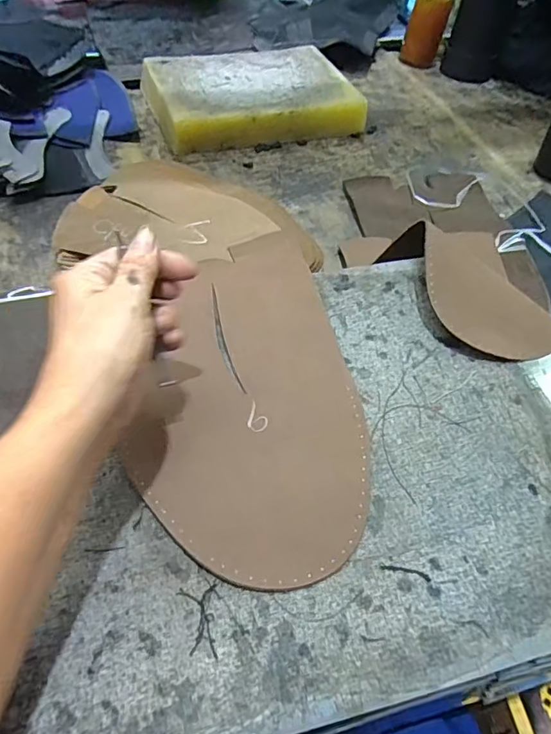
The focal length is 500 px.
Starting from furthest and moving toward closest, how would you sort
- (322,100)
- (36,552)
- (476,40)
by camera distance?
(476,40)
(322,100)
(36,552)

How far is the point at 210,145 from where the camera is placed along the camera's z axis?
0.704 metres

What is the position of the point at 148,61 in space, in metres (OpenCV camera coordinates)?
(-0.195, -0.467, 0.762)

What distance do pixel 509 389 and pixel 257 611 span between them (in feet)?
0.750

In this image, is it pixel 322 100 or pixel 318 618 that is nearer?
pixel 318 618

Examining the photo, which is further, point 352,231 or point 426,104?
point 426,104

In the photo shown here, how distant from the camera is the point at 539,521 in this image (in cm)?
30.0

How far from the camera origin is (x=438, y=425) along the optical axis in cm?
34.0

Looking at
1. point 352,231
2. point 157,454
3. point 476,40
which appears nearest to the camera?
point 157,454

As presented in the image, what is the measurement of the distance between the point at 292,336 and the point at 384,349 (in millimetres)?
71

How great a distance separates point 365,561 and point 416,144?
661 mm

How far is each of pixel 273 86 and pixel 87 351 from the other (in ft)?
2.201

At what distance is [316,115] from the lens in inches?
28.36

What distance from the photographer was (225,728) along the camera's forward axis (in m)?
0.237

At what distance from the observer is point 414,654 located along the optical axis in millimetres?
257

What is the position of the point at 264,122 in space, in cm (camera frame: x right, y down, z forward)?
(-1.5, -35.0, 71.3)

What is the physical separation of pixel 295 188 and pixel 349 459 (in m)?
0.439

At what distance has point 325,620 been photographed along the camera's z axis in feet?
0.876

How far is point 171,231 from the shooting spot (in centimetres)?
51.8

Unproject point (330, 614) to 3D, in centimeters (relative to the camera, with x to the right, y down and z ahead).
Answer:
(3.0, 13.3, 26.9)

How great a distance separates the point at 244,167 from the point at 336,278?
333mm

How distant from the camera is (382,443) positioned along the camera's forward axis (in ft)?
1.084

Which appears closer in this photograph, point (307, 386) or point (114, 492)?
point (114, 492)
